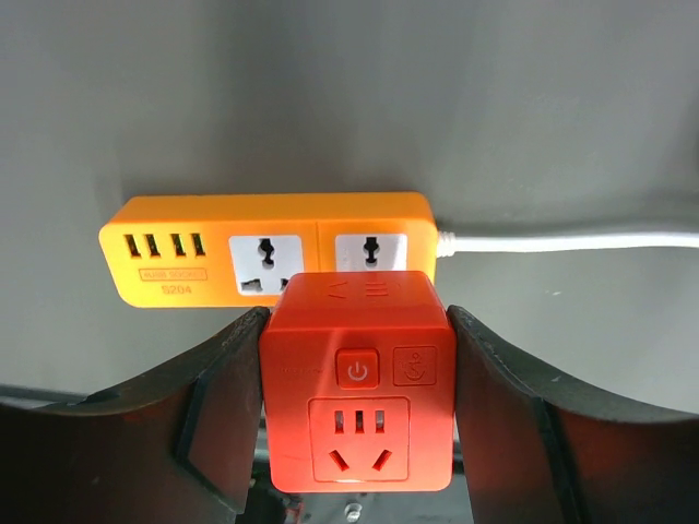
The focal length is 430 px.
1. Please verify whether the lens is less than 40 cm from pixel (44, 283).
Yes
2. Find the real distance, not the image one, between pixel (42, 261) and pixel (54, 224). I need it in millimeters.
29 mm
